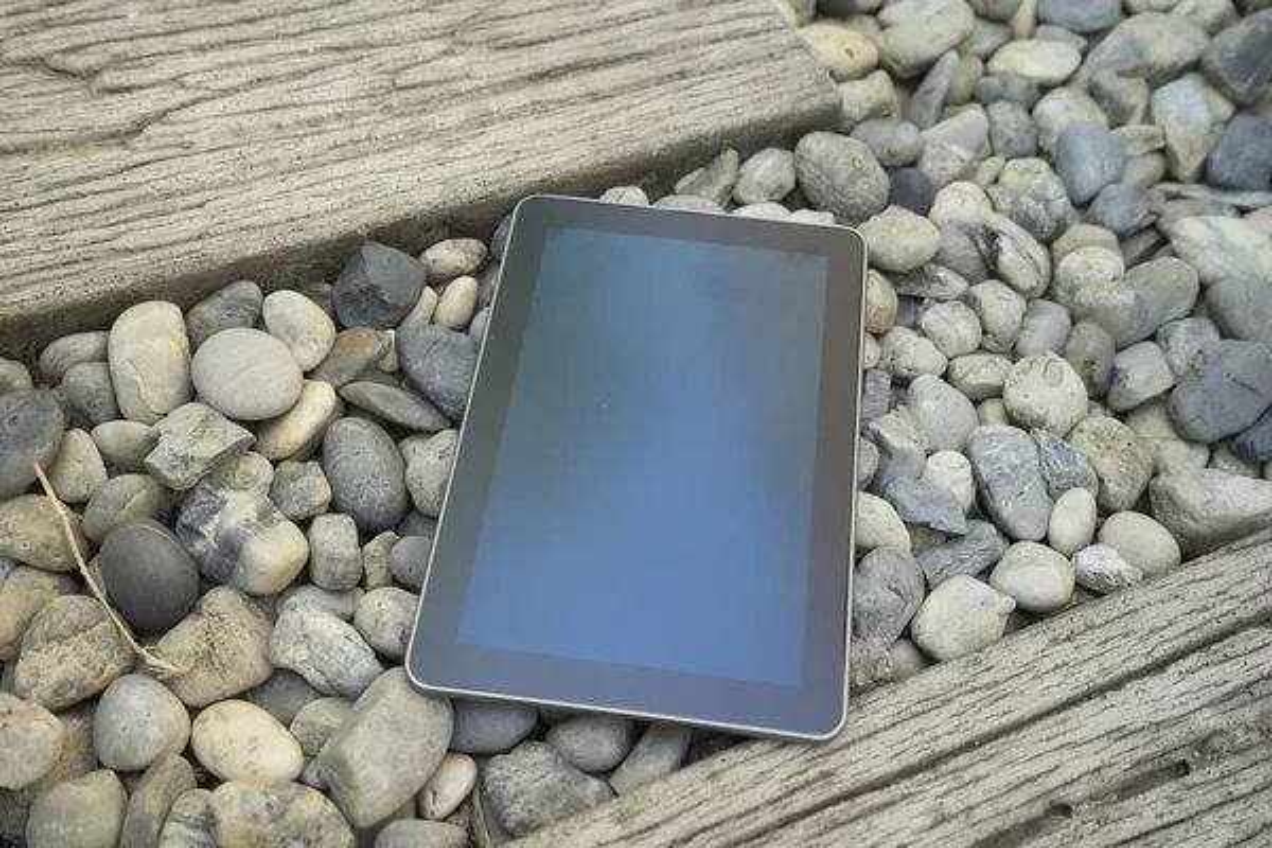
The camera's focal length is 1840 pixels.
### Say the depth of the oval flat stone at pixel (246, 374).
85.3 centimetres

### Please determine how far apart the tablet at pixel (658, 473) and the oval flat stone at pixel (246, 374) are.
19.7 centimetres

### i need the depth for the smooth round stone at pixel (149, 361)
85.8 centimetres

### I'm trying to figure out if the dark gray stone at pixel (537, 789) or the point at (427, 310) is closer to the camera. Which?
the dark gray stone at pixel (537, 789)

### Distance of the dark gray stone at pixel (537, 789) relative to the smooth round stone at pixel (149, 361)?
27.3 centimetres

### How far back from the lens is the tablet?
83.2 centimetres

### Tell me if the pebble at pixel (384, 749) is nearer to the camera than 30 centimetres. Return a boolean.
false

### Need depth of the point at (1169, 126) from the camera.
104.9 centimetres

